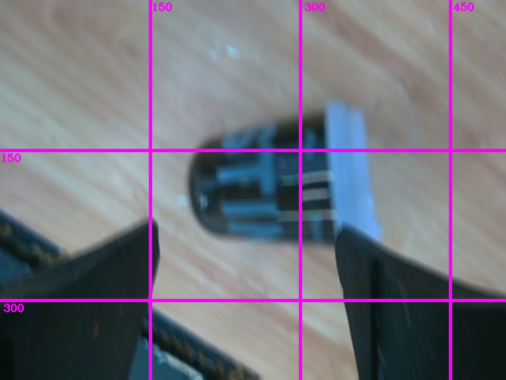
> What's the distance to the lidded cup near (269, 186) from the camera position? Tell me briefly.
It's 17.4 cm away.
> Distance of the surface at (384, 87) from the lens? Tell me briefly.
22.6 cm from the camera.
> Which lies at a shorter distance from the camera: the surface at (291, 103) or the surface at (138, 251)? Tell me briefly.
The nearer one is the surface at (138, 251).
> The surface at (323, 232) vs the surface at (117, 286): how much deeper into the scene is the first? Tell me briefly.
Around 6.3 cm deeper.
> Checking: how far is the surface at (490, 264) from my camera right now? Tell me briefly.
The surface at (490, 264) sits about 25.3 cm away.
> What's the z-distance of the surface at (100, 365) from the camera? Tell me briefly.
It's roughly 9.6 cm from the lens.
